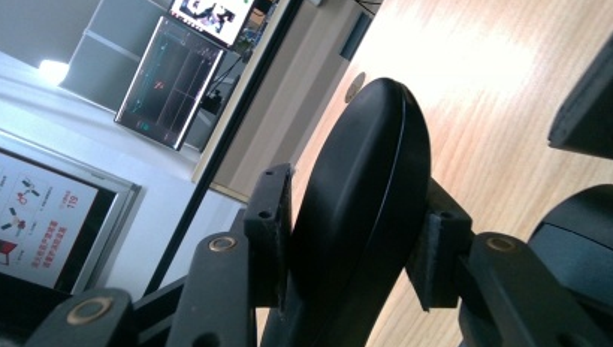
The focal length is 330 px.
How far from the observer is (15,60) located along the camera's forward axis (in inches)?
76.71

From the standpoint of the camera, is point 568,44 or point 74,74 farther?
point 74,74

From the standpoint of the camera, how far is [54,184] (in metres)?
1.293

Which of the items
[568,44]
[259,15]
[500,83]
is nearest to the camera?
[568,44]

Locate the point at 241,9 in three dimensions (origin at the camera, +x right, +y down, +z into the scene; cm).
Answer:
(-34.0, -85.7, 169.3)

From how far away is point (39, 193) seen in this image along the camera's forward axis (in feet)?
4.205

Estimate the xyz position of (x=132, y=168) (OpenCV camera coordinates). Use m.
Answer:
(-0.734, -0.022, 1.369)

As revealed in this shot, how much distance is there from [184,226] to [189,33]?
1.114 meters

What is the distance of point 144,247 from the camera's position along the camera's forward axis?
1432 millimetres

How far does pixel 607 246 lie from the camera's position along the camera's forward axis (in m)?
0.111

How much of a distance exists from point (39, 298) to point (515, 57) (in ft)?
5.197

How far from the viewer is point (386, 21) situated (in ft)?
1.532

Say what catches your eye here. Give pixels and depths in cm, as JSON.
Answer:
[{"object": "rounded black shell", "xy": [358, 219], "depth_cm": 7.5}]

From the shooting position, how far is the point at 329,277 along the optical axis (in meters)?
0.077

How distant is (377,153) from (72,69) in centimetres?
239.3

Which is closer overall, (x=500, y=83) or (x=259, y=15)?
(x=500, y=83)

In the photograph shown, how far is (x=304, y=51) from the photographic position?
1.469 meters

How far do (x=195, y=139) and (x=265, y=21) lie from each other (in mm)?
978
